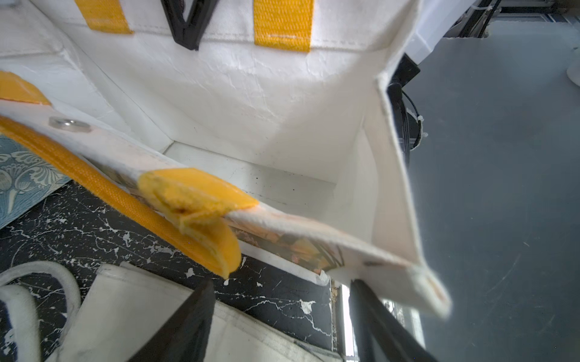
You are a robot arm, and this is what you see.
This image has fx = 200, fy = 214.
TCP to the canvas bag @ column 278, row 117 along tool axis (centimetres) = 13.5
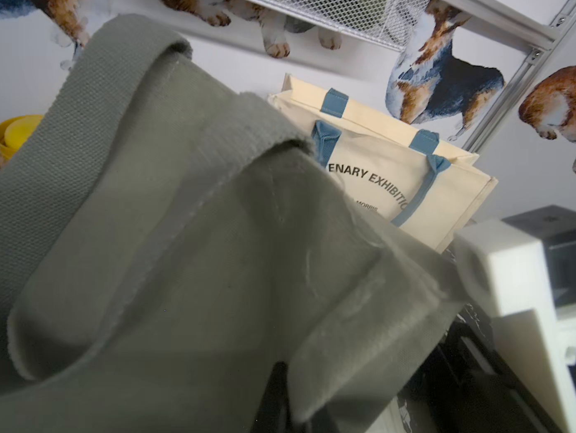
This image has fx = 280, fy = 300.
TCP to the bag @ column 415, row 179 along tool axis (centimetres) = 32.6
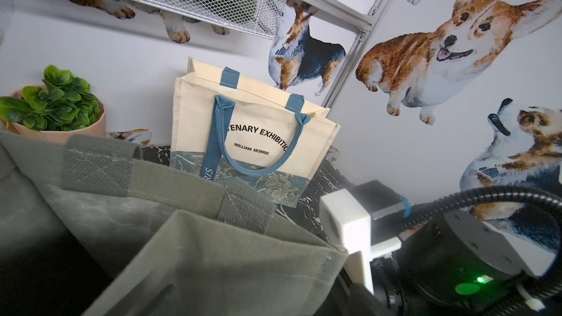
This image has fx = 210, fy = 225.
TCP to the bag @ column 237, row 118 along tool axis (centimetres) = 36.4
